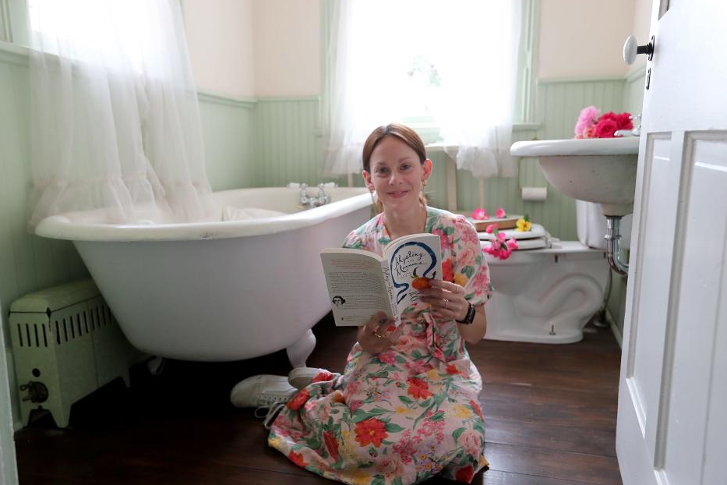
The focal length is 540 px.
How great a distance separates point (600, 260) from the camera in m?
2.29

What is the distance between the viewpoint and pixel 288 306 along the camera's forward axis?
5.33 ft

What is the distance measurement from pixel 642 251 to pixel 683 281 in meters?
0.35

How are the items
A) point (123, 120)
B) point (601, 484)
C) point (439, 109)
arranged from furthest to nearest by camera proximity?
point (439, 109), point (123, 120), point (601, 484)

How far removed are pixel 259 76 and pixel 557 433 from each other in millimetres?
2577

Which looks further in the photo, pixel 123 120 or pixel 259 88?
pixel 259 88

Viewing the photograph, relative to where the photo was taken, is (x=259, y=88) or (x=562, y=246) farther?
(x=259, y=88)

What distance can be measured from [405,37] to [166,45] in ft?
4.57

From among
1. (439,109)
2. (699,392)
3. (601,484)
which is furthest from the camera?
(439,109)

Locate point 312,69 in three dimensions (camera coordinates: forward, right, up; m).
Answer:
(3.13, -0.30, 1.00)

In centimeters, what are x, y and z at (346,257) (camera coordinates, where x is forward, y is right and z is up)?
(116, -4, -3)

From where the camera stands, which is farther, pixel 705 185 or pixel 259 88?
pixel 259 88

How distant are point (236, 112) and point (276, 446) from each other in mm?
2112

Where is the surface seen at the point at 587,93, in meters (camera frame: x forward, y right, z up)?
(2.73, 1.12, 0.75)

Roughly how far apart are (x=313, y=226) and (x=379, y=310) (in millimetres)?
531

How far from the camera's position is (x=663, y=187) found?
3.22 ft

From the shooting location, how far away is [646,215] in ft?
3.74

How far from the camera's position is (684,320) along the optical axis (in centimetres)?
81

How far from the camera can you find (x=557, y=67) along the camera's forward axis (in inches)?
109

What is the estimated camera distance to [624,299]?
2349 mm

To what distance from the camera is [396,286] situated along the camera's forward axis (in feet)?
3.82

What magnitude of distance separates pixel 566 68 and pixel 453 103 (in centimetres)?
59

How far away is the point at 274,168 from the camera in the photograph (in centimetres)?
329
